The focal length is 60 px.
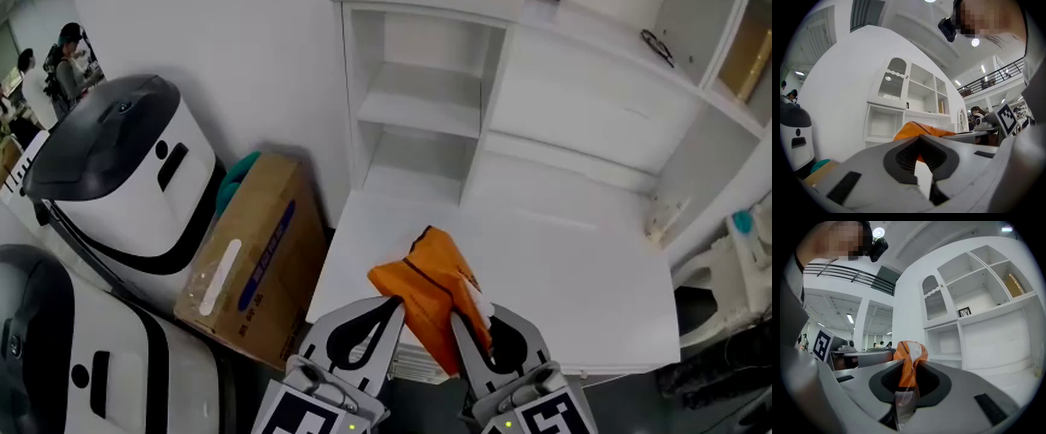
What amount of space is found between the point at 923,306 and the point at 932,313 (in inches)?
5.52

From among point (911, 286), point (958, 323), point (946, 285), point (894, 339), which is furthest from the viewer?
point (894, 339)

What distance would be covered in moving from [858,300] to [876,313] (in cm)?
106.1

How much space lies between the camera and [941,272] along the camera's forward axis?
567 mm

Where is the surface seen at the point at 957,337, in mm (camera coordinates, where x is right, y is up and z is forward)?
(412, -98, 527)

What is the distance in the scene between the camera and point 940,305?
0.469 meters

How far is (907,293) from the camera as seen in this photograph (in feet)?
4.725

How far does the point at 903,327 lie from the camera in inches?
51.67

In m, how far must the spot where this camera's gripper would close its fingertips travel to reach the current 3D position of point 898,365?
0.028

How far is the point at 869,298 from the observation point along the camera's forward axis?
59.27 inches

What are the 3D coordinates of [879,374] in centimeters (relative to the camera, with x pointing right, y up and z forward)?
(-3.6, -4.9, 5.2)

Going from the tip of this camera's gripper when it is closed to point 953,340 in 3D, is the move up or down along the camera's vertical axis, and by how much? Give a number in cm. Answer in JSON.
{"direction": "down", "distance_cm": 7.6}

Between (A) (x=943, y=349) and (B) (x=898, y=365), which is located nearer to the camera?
(B) (x=898, y=365)

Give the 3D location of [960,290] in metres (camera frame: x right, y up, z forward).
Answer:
(0.453, 0.359, 0.478)

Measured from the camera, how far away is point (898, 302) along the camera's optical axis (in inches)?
69.34

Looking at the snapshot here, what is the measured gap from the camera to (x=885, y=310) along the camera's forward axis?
2.367 m

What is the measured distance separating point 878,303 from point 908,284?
42.11 inches

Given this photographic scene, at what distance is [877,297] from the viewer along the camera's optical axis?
1692 millimetres

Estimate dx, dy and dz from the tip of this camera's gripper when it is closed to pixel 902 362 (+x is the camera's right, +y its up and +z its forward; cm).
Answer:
(-1.2, -0.5, -1.1)

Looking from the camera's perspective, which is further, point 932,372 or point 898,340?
point 898,340

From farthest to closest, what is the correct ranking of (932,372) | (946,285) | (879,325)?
(879,325)
(946,285)
(932,372)

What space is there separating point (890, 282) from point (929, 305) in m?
2.728

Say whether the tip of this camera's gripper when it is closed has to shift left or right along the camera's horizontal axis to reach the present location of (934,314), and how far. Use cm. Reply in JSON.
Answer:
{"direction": "right", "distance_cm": 17.7}

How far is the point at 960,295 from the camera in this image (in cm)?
54.7

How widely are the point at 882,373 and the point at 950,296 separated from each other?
1.899 ft

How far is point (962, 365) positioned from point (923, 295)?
0.694 metres

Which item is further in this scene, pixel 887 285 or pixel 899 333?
pixel 887 285
